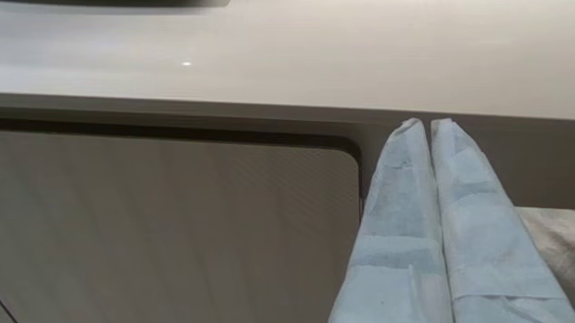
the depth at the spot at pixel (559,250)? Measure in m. 0.708
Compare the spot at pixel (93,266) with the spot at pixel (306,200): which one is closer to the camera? spot at pixel (306,200)
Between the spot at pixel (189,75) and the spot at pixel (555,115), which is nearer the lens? spot at pixel (555,115)
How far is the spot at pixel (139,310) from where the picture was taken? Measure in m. 0.674
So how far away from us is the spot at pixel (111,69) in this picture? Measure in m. 0.496
